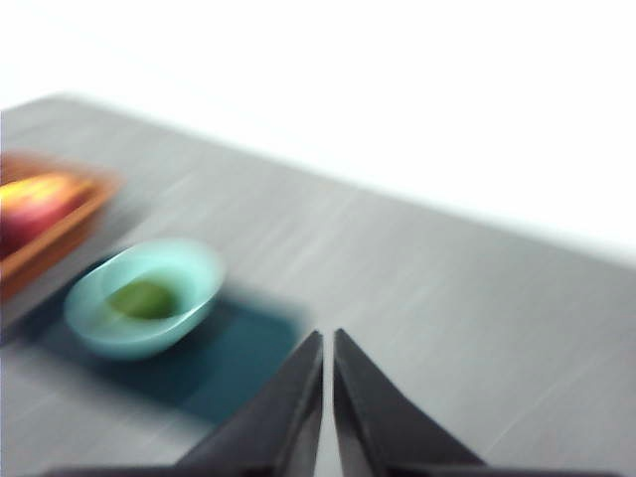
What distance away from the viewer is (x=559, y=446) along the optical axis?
419 millimetres

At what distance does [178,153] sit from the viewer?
785mm

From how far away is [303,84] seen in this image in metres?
0.756

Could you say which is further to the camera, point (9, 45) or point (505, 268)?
point (9, 45)

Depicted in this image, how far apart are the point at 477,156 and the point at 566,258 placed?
0.205 metres

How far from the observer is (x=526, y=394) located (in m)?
0.464

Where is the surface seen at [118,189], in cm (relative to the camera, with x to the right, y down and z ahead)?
(-31.2, -7.2, 67.8)

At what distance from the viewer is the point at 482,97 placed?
2.189 feet

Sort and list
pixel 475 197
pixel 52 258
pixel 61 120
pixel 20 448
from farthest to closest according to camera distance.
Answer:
pixel 61 120 → pixel 475 197 → pixel 52 258 → pixel 20 448

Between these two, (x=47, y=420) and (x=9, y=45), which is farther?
(x=9, y=45)

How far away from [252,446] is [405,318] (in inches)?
18.81

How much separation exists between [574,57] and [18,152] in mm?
842

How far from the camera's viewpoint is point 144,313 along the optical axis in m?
0.429

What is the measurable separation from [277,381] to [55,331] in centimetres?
45.0

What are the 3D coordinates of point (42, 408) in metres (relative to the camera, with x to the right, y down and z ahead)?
(-0.245, 0.149, 0.388)

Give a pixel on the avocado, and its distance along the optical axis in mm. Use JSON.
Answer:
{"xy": [144, 299], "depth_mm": 434}

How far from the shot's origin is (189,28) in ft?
2.535

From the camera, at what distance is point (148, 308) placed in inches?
16.99
